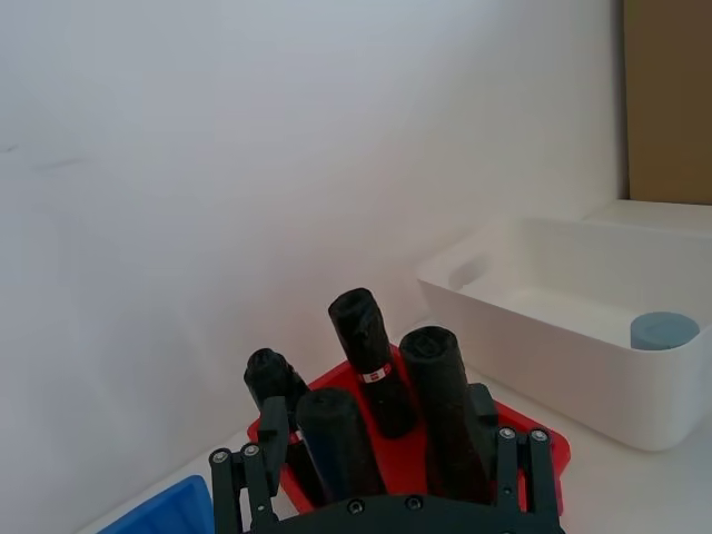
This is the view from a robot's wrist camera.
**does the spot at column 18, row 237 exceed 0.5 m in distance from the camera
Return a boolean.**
false

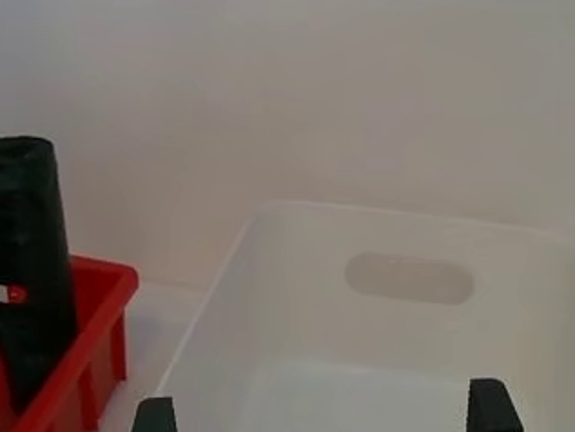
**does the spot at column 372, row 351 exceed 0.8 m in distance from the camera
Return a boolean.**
false

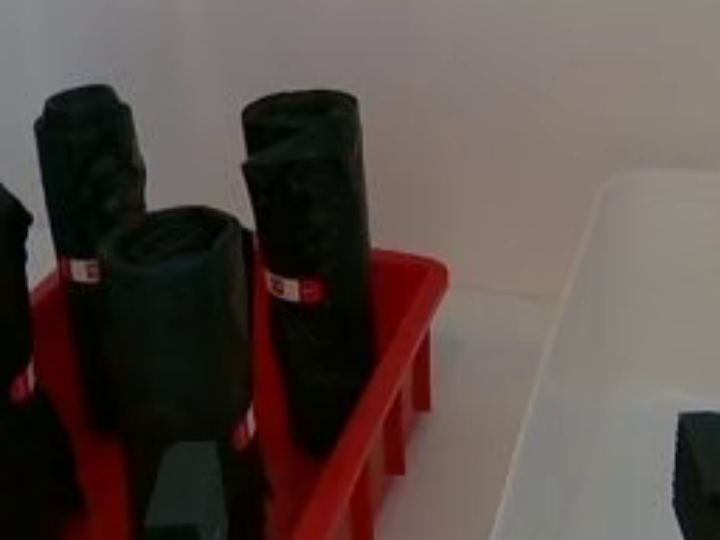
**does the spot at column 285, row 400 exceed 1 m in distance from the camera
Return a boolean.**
false

